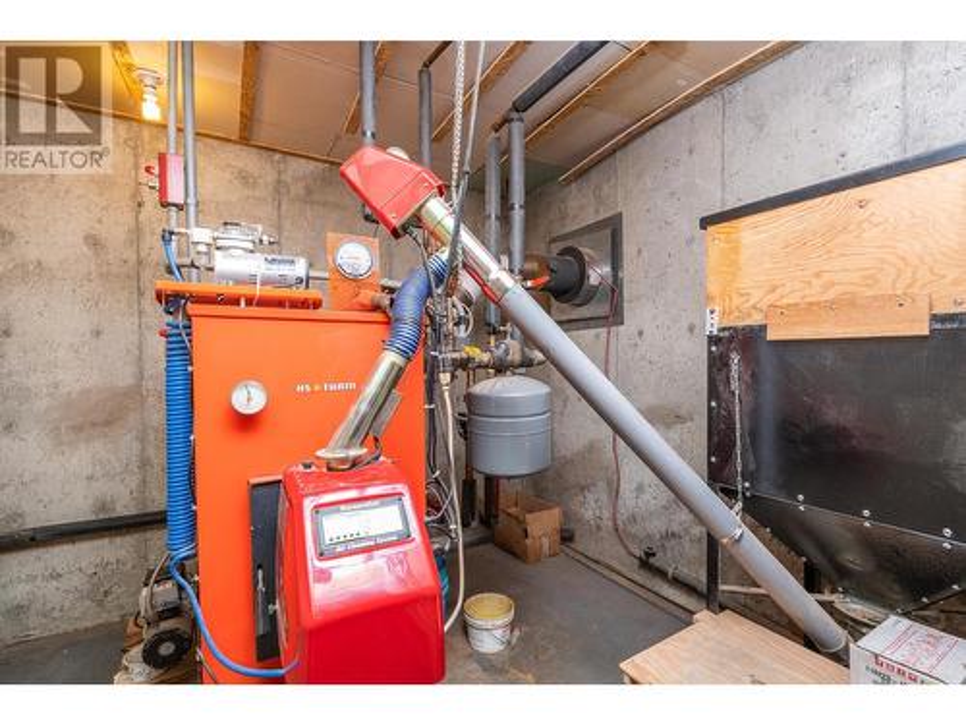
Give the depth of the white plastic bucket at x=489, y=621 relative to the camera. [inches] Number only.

62.8

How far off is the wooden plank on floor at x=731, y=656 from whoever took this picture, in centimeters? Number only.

115.2

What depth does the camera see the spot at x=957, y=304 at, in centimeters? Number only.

88.7

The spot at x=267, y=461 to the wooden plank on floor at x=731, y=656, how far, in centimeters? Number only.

113.4

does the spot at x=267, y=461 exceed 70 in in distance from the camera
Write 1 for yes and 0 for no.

0

